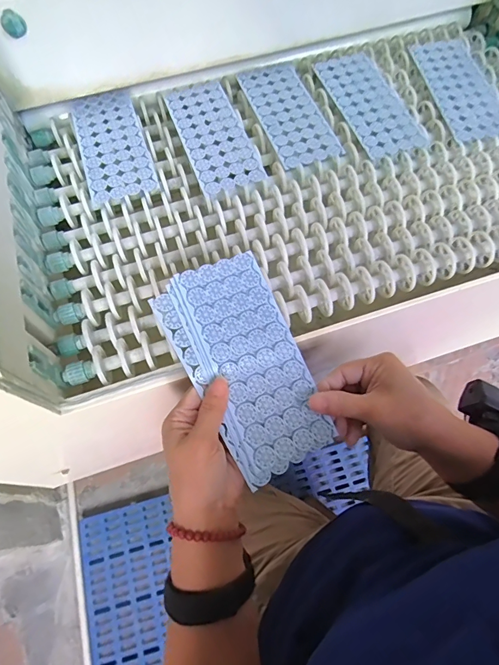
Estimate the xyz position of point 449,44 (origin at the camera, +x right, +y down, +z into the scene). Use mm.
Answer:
(287, -413, 578)

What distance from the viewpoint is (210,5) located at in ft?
1.556

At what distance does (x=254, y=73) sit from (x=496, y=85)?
1.077ft

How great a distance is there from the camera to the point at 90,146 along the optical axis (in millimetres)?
505

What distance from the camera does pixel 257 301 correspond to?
0.376 m

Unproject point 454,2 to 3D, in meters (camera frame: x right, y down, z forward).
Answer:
(0.315, -0.509, 0.621)

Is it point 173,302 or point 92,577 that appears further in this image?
point 92,577

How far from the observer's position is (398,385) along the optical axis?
33.0cm

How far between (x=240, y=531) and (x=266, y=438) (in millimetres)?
80

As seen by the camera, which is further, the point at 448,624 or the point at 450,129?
the point at 450,129

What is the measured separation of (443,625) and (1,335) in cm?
34.5

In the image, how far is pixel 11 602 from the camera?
42.40 inches

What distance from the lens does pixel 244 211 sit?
0.473 meters

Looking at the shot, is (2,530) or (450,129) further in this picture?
(2,530)

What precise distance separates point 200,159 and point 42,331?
27.3 centimetres

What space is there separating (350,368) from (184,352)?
0.147 metres

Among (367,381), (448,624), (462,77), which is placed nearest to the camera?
(448,624)

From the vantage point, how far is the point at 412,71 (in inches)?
22.39

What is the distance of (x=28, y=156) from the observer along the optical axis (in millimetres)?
520

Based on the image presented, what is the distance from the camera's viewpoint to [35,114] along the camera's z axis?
55.0cm

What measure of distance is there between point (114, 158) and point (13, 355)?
29.3 centimetres

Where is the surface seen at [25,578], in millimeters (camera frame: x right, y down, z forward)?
(-616, 676, 1107)

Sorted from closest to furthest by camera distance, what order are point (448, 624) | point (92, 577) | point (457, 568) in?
point (448, 624) → point (457, 568) → point (92, 577)
